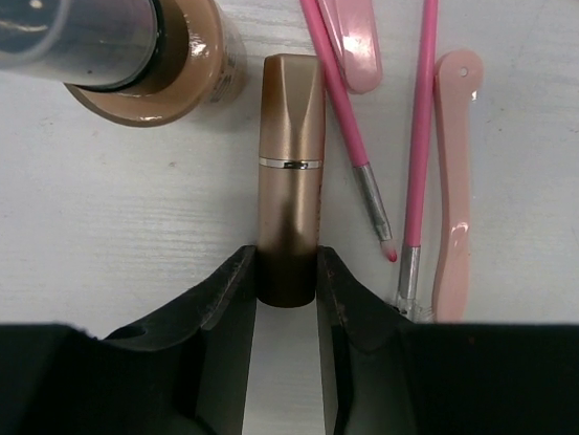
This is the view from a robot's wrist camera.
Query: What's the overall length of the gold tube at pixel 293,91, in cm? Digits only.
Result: 7.8
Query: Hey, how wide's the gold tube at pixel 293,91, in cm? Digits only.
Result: 1.9
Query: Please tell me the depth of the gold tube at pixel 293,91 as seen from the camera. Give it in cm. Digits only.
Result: 11.8
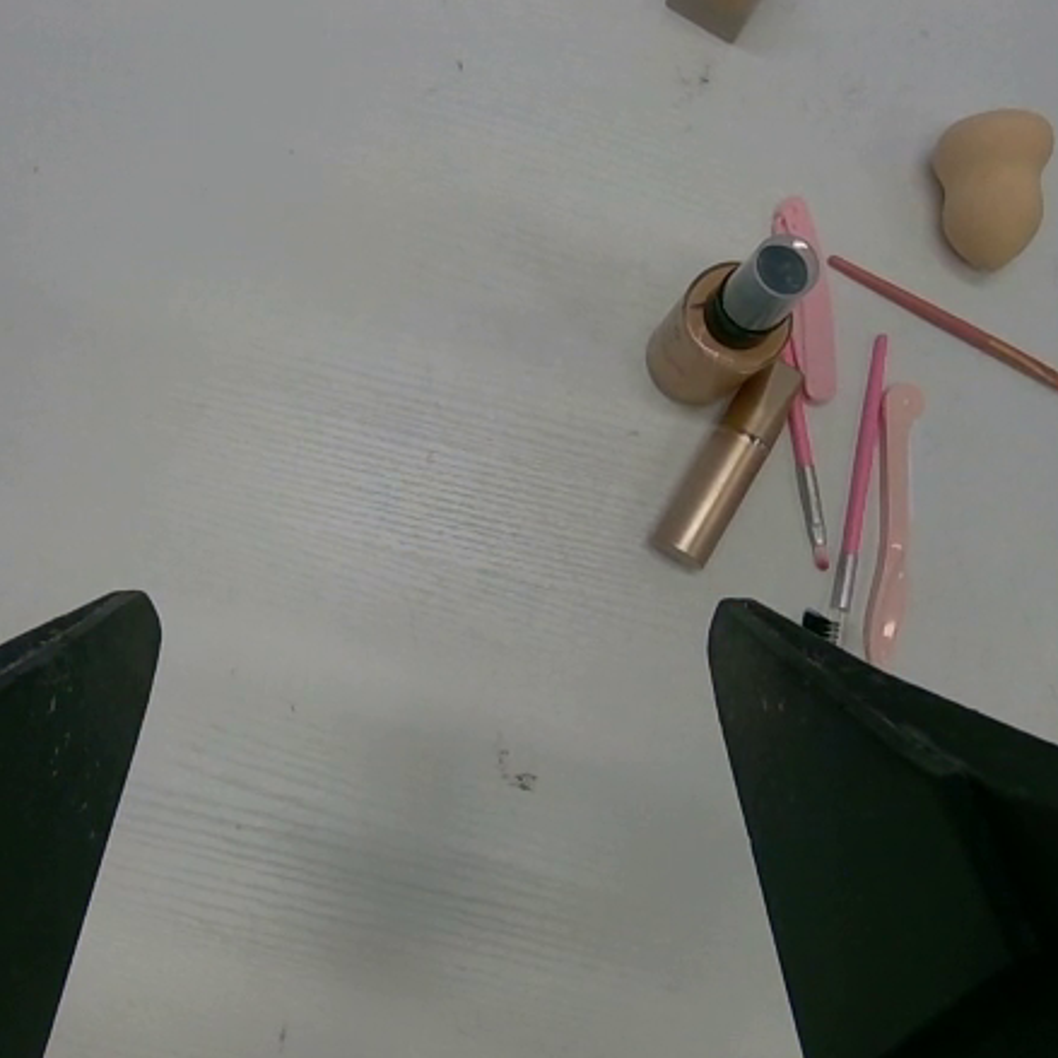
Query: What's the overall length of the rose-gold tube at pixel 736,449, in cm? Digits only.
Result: 7.9
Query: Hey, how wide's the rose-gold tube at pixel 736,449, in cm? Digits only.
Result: 2.0
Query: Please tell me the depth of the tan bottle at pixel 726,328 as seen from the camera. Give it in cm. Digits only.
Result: 28.4
